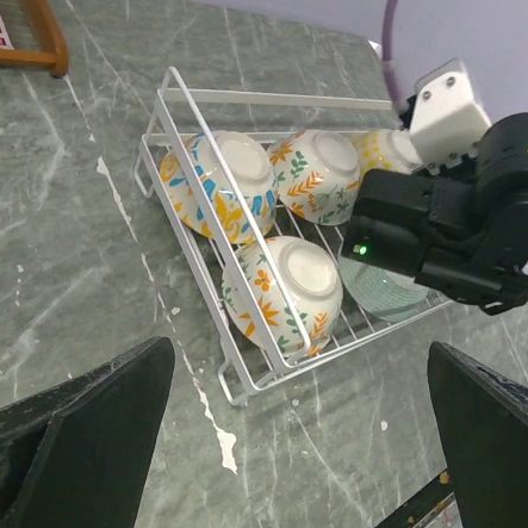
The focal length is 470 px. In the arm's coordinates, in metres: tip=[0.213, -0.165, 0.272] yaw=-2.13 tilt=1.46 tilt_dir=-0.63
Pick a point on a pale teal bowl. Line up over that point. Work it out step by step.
Pale teal bowl: pixel (381, 292)
Where the gripper would land: (120, 480)
Error right in the picture ≈ 0.198 m
Error up in the picture ≈ 0.187 m
Picture right, in the arm's axes = (cos(yaw), sin(yaw)) = (cos(-2.13), sin(-2.13)) = (-0.531, -0.848)
Picture up, in the arm's axes = (-sin(yaw), cos(yaw)) = (0.848, -0.531)
Move = error right · picture right + error up · picture up = 0.198 · (-0.531, -0.848) + 0.187 · (0.848, -0.531) = (0.053, -0.267) m
New position = tip + move = (0.213, -0.165) + (0.053, -0.267) = (0.266, -0.432) m
Length of the move = √(0.053² + (-0.267)²) = 0.272 m
Already lined up (within 0.02 m)? 0.272 ≥ 0.02, so no
